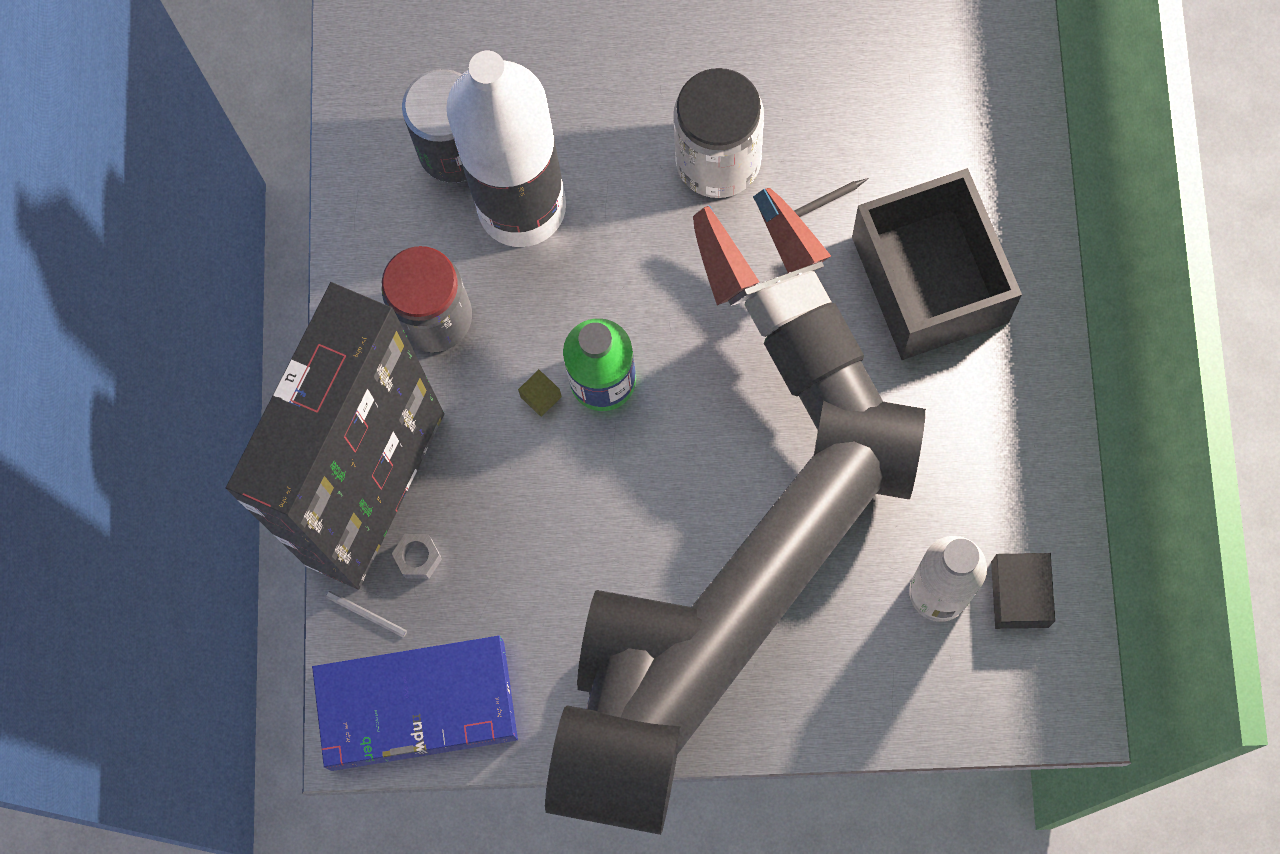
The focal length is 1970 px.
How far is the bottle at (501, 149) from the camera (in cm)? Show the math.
Real size ≈ 8.5 cm
Edge pixels: (461, 162), (552, 134)
Apparent size = √((552 − 461)² + (162 − 134)²) = 95 px
Depth = focal length × real size / apparent size = 1970 × 8.5 / 95 = 176.3 cm
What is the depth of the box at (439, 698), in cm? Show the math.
Real size ≈ 17.5 cm
Edge pixels: (318, 719), (510, 687)
Apparent size = √((510 − 318)² + (719 − 687)²) = 195 px
Depth = focal length × real size / apparent size = 1970 × 17.5 / 195 = 176.8 cm
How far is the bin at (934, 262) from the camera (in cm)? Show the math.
Real size ≈ 15.1 cm
Edge pixels: (905, 189), (965, 337)
Apparent size = √((965 − 905)² + (337 − 189)²) = 160 px
Depth = focal length × real size / apparent size = 1970 × 15.1 / 160 = 185.9 cm
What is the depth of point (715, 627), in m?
1.596
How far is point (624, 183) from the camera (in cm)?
194.2
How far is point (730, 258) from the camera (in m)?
1.740
